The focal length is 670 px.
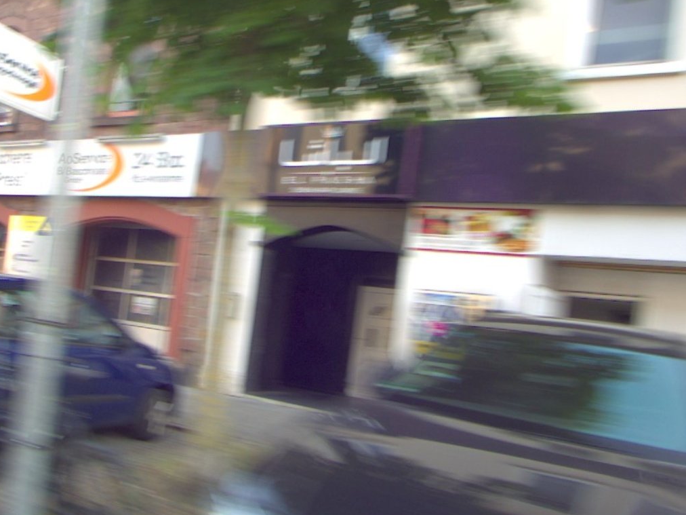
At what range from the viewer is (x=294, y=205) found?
10.0m

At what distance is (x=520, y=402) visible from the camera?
5.70 metres

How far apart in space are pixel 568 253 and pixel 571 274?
0.80 metres

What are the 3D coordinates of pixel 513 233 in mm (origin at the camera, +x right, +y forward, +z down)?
(2084, 8627, -265)

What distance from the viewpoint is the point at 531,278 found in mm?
8437

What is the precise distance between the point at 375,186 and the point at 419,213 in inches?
26.7

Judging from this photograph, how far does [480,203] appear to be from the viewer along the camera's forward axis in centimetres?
882

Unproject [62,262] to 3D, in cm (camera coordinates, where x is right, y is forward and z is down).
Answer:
(-147, 340, 2)

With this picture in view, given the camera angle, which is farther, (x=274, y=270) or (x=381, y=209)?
(x=274, y=270)

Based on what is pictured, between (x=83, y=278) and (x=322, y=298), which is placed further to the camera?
(x=83, y=278)

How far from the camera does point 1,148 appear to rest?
512 inches

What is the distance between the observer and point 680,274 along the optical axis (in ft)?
27.8

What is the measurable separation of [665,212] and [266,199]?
16.9ft

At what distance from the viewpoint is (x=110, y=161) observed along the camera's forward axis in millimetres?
11726

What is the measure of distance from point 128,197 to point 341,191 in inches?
164

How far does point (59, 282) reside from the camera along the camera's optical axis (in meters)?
3.40

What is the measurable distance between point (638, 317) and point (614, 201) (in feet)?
9.76

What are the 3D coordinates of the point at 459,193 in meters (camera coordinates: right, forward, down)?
(1.46, 8.83, -0.76)

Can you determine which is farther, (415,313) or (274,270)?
(274,270)

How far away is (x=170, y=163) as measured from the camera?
1109 cm

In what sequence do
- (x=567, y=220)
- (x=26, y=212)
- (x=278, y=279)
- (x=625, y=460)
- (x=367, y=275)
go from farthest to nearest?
1. (x=26, y=212)
2. (x=367, y=275)
3. (x=278, y=279)
4. (x=567, y=220)
5. (x=625, y=460)

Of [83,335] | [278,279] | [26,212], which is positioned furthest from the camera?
[26,212]

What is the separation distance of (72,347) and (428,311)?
446cm
